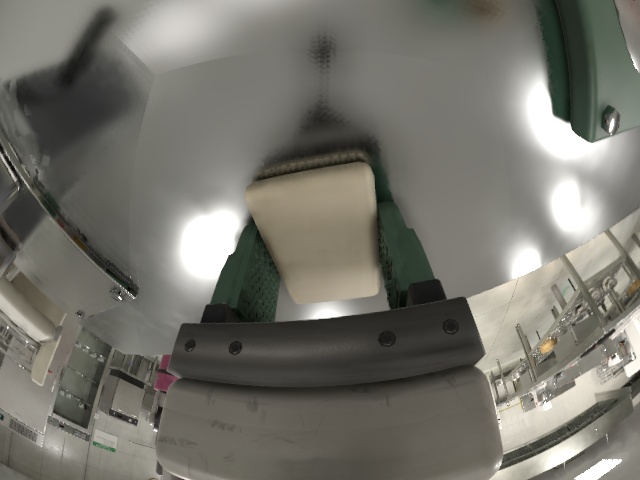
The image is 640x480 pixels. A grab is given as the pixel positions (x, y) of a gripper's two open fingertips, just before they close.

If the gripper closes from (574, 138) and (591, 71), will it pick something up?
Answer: No

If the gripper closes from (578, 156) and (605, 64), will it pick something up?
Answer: No

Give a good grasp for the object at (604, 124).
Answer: [[597, 147], [613, 87]]

